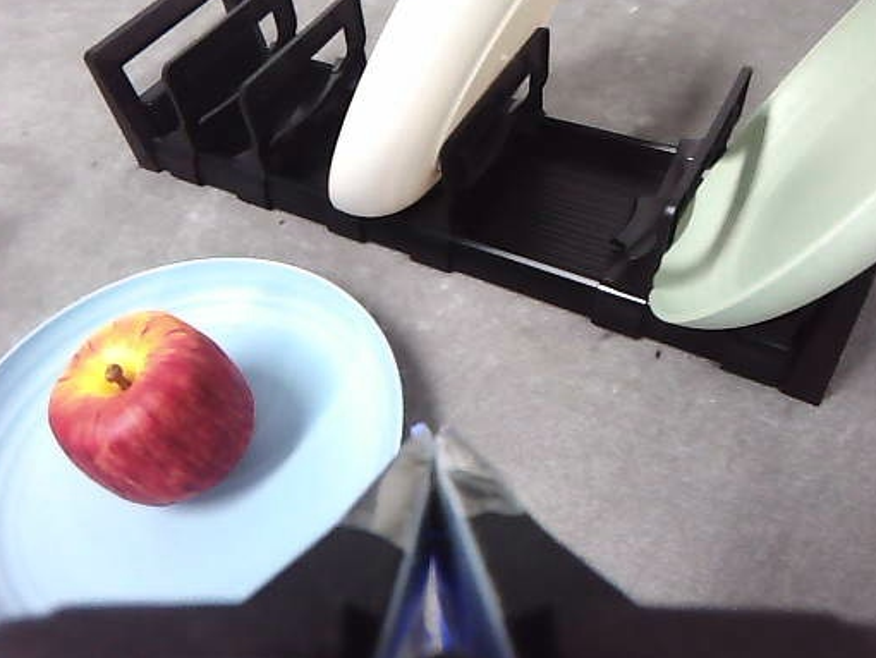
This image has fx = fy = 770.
**Which vertical rule-of-thirds line is the apple nearer to: right or left? Return JSON.**
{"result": "left"}

**If you stood behind the camera looking the way it points, which hand would be on the side of the apple: right or left? Return JSON.**
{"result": "left"}

